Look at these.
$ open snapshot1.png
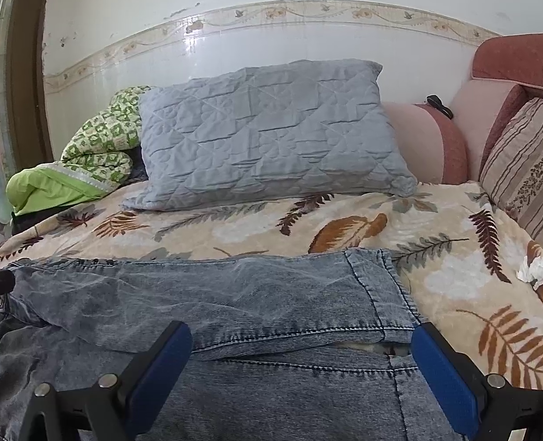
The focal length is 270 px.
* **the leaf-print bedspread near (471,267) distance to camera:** 31 cm
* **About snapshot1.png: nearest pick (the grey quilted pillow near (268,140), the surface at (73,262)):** The surface at (73,262)
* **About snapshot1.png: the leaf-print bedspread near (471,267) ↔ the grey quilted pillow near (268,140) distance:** 45 cm
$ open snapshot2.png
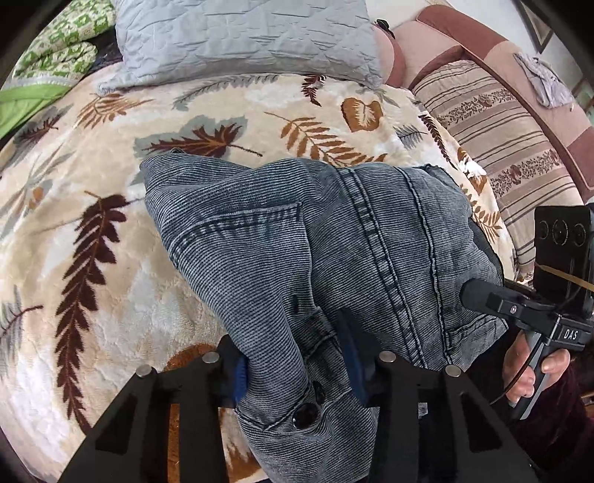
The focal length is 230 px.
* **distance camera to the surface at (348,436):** 9 cm
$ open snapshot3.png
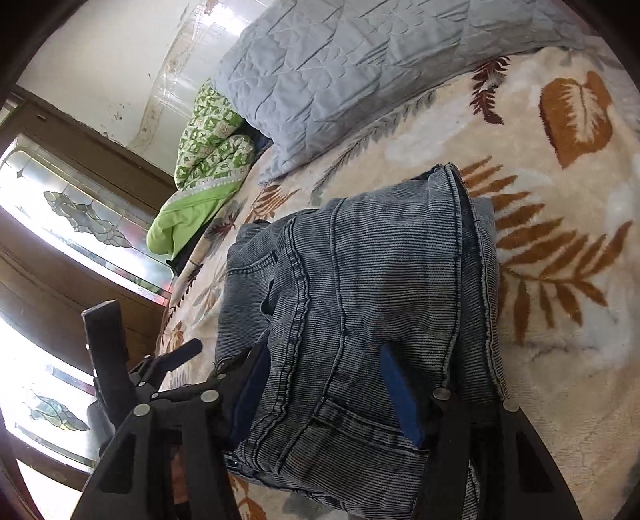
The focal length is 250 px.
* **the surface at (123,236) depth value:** 81 cm
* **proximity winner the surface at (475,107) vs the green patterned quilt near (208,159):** The surface at (475,107)
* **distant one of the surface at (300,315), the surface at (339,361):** The surface at (300,315)
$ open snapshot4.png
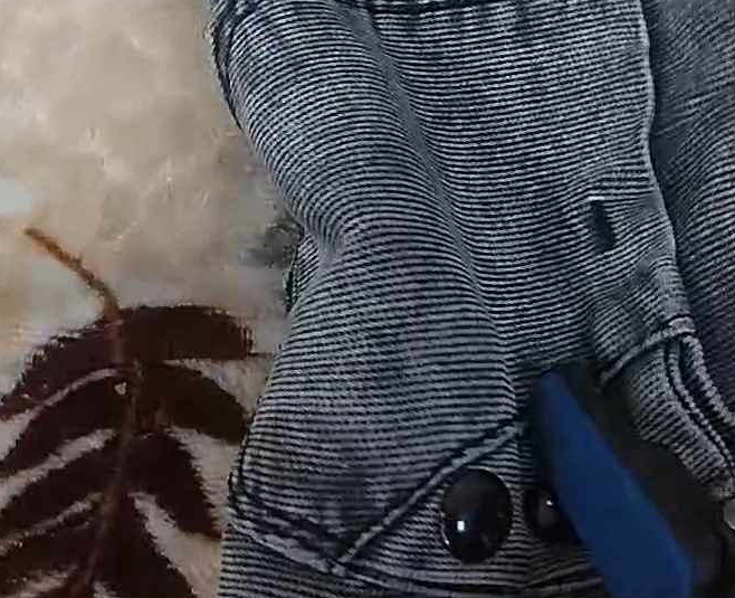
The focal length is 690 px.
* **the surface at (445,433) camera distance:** 10 cm
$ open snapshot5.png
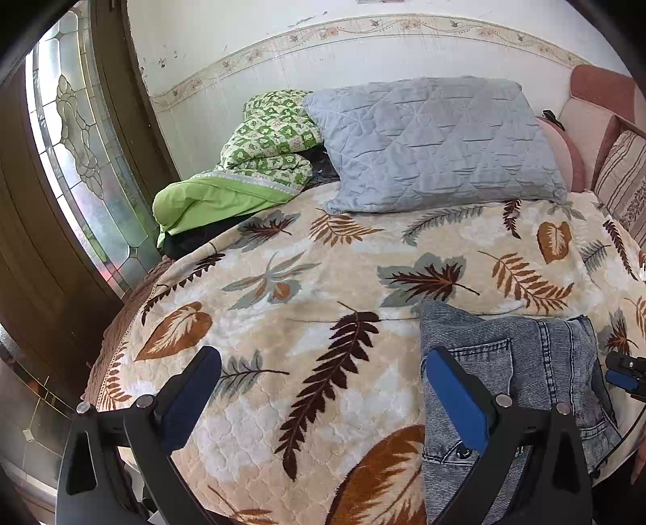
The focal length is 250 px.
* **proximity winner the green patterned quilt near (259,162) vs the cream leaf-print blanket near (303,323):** The cream leaf-print blanket
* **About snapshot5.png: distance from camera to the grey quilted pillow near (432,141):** 46 cm
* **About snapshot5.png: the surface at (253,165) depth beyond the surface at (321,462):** 38 cm
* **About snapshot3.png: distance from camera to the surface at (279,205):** 37 cm
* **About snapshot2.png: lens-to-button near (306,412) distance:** 9 cm
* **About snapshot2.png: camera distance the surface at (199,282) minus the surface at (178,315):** -5 cm
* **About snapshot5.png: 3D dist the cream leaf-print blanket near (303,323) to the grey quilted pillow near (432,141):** 47 cm
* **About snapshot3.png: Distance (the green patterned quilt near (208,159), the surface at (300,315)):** 57 cm
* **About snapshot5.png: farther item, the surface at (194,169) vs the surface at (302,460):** The surface at (194,169)
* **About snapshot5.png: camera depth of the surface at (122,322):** 42 cm
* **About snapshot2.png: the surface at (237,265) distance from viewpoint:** 10 cm
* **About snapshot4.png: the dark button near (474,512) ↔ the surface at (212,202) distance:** 10 cm
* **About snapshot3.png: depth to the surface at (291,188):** 37 cm
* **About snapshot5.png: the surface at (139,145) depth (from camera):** 73 cm
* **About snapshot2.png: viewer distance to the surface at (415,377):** 6 cm
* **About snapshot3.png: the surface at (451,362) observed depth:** 9 cm
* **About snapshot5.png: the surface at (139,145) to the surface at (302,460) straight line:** 119 cm
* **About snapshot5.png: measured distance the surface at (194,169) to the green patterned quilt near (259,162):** 69 cm
